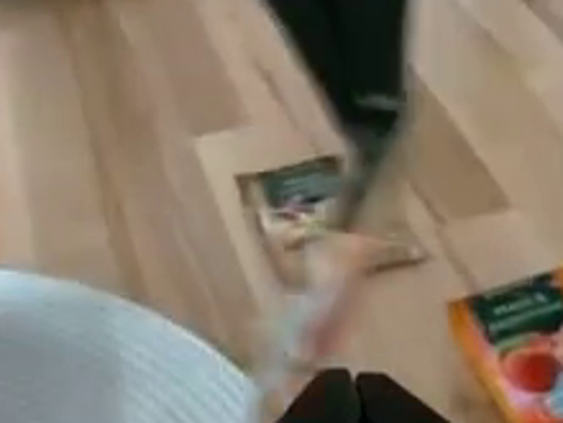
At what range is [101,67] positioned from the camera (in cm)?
48.5

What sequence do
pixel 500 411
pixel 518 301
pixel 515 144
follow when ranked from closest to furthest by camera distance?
pixel 500 411 → pixel 518 301 → pixel 515 144

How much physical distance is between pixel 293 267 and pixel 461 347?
8.2 centimetres

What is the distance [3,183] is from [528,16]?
1.034 feet

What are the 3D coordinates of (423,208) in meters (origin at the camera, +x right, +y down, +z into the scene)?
(0.068, -0.001, 0.396)

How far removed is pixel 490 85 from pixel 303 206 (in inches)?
5.47

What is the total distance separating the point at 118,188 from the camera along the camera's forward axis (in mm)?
415

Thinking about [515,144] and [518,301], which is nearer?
[518,301]

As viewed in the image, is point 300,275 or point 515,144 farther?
point 515,144

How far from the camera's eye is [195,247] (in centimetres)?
38.5

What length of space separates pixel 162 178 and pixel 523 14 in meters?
0.243

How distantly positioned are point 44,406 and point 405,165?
207mm

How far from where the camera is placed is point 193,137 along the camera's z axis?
0.439 m

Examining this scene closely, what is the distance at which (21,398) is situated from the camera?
1.084 ft

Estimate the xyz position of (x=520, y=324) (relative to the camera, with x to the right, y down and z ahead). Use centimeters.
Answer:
(10.0, 4.7, 34.2)

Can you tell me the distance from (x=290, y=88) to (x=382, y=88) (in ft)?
1.020

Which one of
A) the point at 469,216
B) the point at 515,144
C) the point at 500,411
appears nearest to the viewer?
the point at 500,411

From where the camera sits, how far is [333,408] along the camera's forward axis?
0.090m

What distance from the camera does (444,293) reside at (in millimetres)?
360

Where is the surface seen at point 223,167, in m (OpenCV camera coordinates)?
(-0.029, -0.021, 0.422)

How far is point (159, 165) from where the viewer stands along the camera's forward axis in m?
0.425

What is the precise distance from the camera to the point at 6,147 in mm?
440
